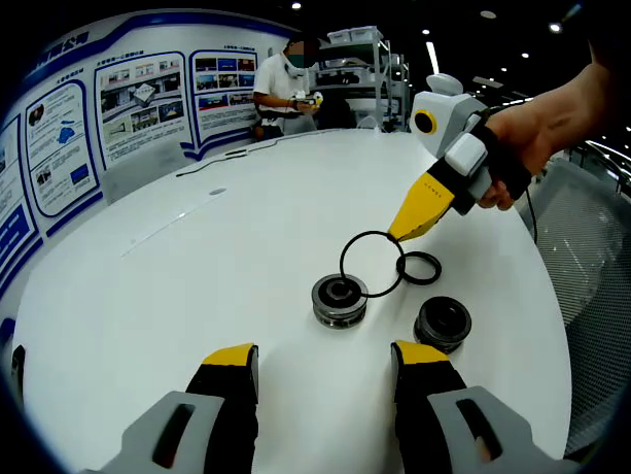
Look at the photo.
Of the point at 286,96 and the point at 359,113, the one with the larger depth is the point at 359,113.
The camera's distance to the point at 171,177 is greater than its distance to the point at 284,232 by forty-four centimetres.
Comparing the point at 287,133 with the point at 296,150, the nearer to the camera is the point at 296,150.
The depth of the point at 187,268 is twenty-two centimetres.
